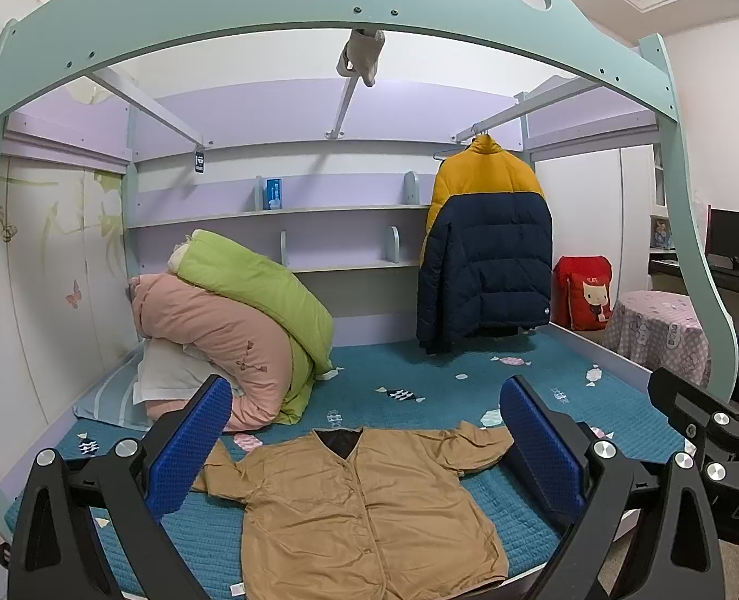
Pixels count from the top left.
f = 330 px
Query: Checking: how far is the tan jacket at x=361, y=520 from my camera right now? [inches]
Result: ~22.5in
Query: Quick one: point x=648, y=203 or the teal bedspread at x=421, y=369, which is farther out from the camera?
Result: point x=648, y=203
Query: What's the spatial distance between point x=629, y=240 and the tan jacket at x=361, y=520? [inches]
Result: ~89.6in
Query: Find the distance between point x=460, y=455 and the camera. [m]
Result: ~0.729m
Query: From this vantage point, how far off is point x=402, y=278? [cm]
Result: ~152.8cm
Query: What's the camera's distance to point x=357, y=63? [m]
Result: ~0.522m
